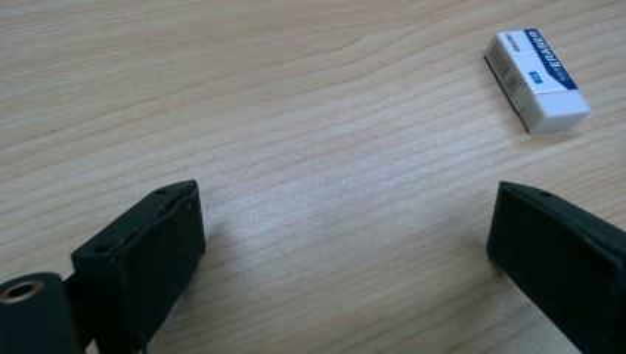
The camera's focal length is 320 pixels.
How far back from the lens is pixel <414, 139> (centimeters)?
11.6 centimeters
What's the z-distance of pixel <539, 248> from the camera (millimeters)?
70 millimeters
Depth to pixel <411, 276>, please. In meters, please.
0.094 meters
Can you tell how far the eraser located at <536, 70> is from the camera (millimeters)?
117 millimeters
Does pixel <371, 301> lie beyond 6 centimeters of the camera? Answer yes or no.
Yes
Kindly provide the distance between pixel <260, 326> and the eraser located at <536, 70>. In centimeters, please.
12.9 centimeters
